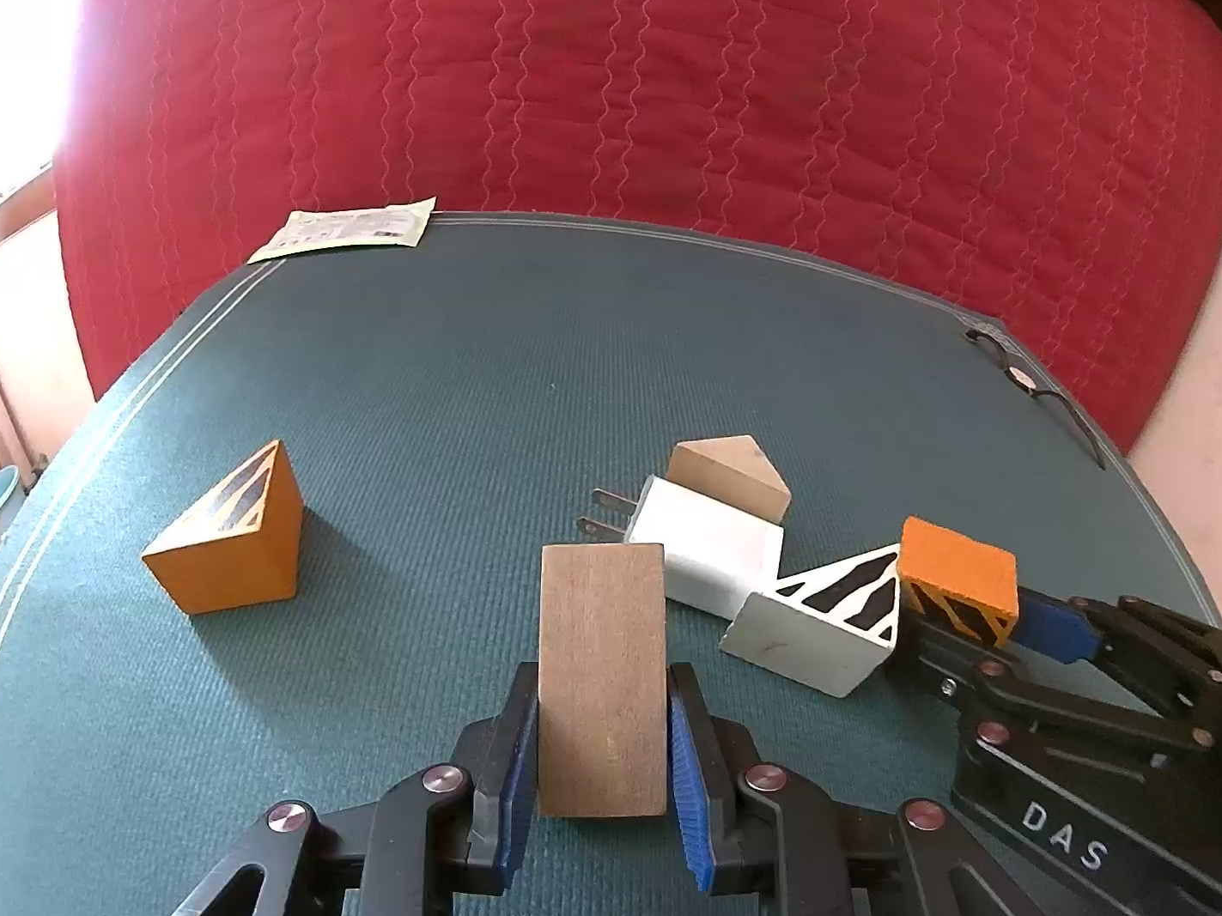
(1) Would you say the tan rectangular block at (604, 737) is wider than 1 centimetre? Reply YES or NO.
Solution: YES
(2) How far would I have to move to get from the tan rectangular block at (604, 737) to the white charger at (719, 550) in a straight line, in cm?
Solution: about 6.2 centimetres
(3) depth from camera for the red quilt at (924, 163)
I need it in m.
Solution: about 0.362 metres
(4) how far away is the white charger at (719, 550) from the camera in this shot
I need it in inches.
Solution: about 5.6 inches
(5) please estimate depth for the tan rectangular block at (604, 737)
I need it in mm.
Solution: about 103 millimetres
